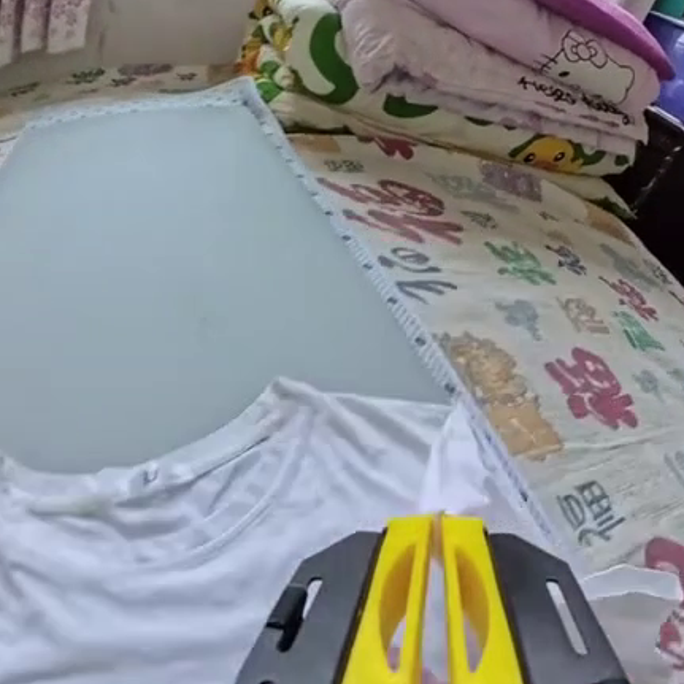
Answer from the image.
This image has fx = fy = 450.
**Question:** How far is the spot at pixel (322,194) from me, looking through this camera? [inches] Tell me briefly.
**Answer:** Close to 43.8 inches.

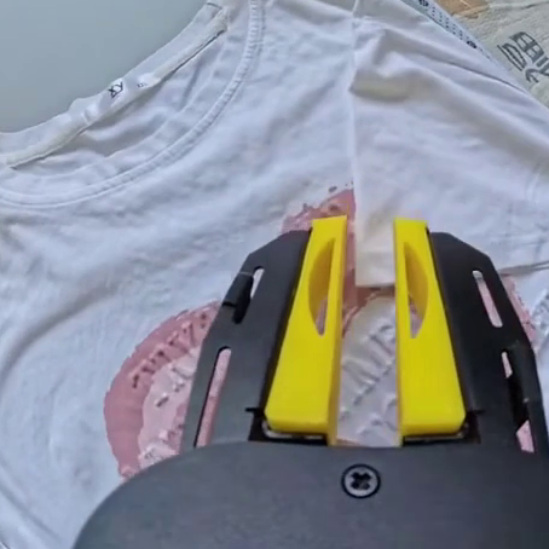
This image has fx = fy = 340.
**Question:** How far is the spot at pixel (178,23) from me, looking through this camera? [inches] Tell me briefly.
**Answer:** Close to 14.2 inches.

